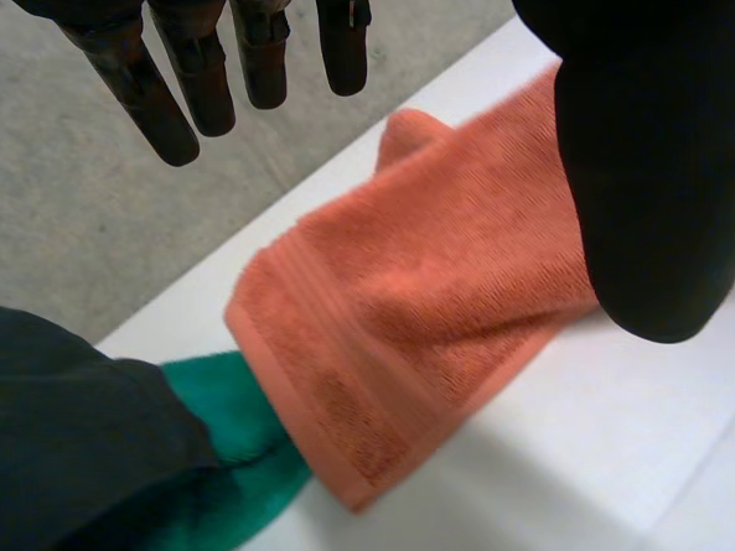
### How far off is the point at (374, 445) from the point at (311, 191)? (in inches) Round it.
About 17 inches.

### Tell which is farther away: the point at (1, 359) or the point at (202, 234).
I think the point at (202, 234).

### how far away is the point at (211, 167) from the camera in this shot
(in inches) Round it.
It's 23 inches away.

